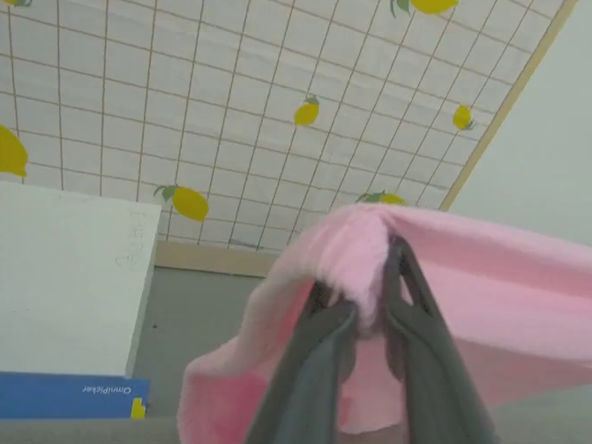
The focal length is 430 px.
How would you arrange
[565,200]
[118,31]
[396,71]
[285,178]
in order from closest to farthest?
1. [118,31]
2. [396,71]
3. [285,178]
4. [565,200]

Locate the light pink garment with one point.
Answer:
(585, 307)

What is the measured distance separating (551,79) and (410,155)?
392mm

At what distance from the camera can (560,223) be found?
108.2 cm

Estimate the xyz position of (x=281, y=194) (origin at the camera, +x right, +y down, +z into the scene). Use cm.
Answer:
(-2.3, -4.5, 70.4)

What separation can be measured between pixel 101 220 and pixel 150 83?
0.210 m

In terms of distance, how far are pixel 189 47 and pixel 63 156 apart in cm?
24.0

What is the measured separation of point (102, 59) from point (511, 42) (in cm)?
52.7

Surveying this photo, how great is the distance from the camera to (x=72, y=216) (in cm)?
64.0

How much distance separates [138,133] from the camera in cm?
61.4

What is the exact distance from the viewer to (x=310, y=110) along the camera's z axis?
2.002ft

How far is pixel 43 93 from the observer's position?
1.858 feet

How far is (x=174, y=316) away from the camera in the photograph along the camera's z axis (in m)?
0.745

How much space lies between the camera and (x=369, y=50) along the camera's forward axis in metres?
0.558

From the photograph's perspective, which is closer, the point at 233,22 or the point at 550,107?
the point at 233,22

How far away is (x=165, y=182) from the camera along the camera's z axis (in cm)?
67.2

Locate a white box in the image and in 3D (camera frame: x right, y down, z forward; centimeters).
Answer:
[29, 271], at (-31.7, 5.9, 55.6)

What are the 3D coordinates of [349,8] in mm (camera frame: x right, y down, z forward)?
(65, -261, 522)

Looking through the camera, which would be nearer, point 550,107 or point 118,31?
point 118,31
